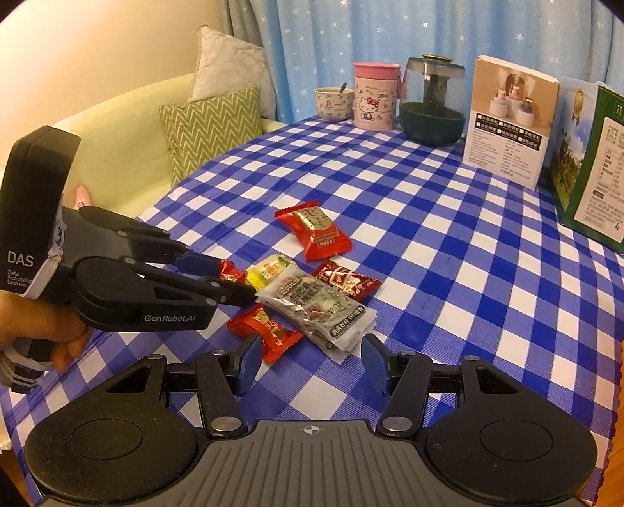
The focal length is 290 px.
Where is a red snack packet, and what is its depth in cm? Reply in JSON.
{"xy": [356, 286], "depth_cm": 22.0}
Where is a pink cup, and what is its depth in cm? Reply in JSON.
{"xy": [375, 80], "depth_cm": 45.0}
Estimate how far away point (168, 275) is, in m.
0.159
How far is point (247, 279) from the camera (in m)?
0.246
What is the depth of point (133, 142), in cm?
96.1
